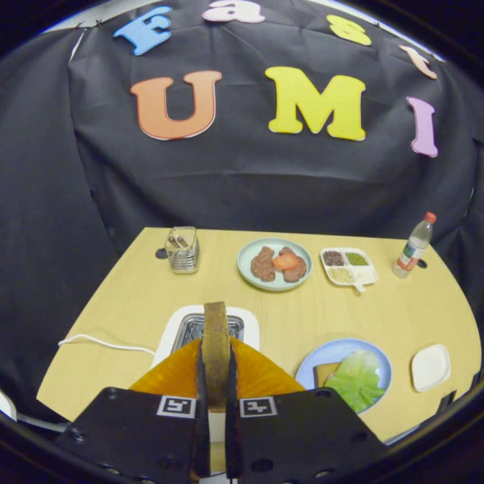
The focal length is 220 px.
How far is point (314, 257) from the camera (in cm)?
60.5
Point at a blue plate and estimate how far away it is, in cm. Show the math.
Location: (274, 243)
Edges: (237, 264), (312, 264)
Size in the image = 312 - 237 = 75 px
Real size ≈ 20.6 cm
Depth = focal length * real size / size in the image = 220 * 20.6 / 75 = 60.4 cm
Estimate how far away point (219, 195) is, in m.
0.77
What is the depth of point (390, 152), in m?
0.56
